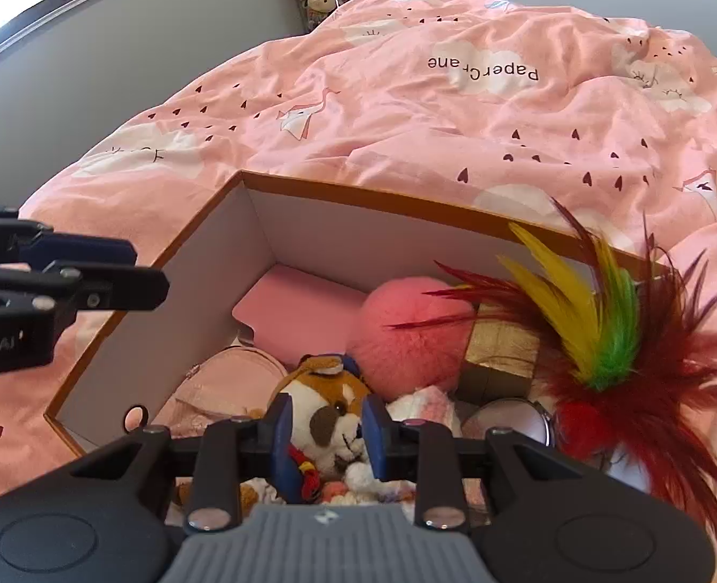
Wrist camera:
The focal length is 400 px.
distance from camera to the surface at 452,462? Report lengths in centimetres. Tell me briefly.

About 7.7 cm.

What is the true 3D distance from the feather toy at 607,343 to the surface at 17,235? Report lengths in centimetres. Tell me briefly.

25.7 cm

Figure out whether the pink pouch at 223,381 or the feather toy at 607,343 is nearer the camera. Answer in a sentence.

The feather toy is nearer.

